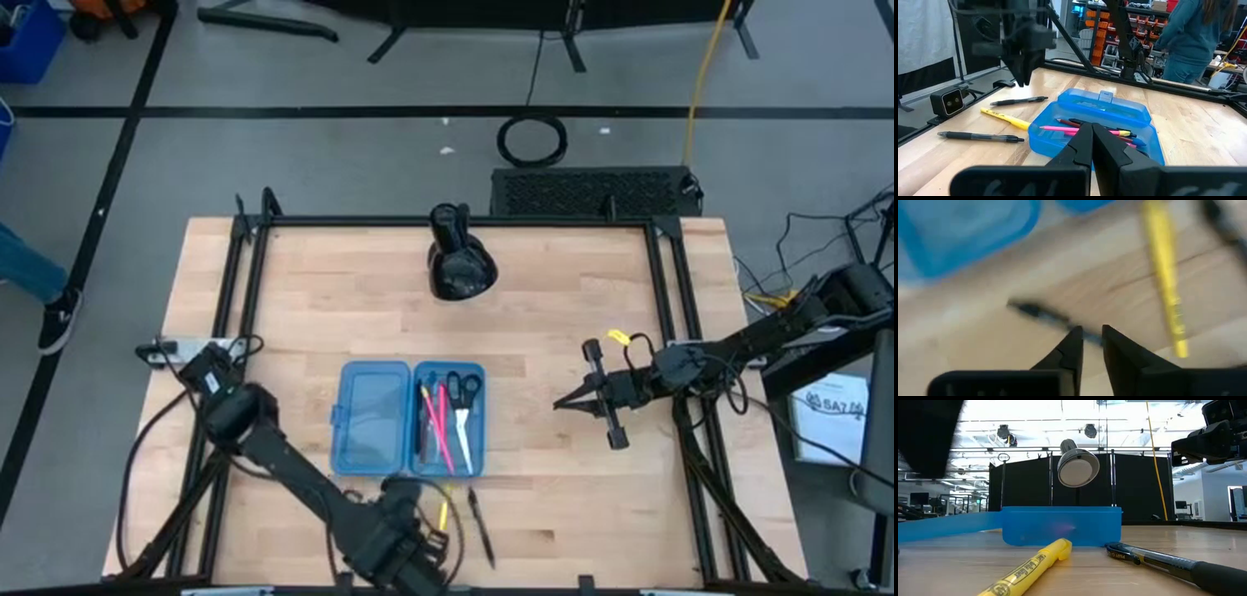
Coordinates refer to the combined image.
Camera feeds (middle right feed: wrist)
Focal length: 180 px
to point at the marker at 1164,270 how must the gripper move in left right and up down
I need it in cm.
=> Right 6.5 centimeters; up 2.8 centimeters.
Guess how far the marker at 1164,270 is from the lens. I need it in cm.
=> 14.5 centimeters.
